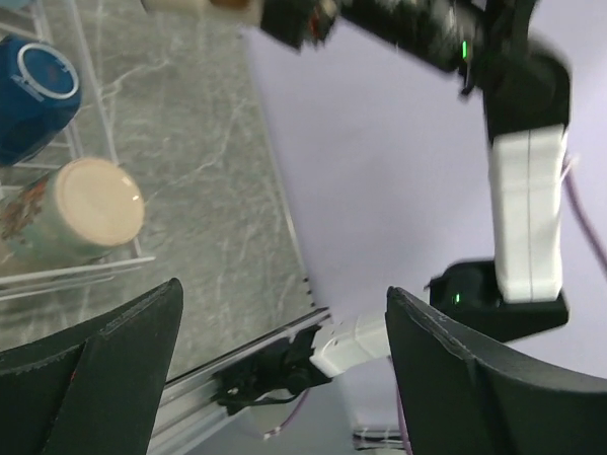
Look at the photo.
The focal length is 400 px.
left or right of the jaws: the dark blue mug near (29, 96)
Answer: Left.
How far past the fingertips, in the pointing direction, is the pale patterned mug near (83, 210) in inches? Round it. Write numbers in words.
Answer: Five inches.
how far ahead along the gripper direction is the dark blue mug near (29, 96)
Give it in inches. Round it. Write numbers in words.
Answer: Eight inches.
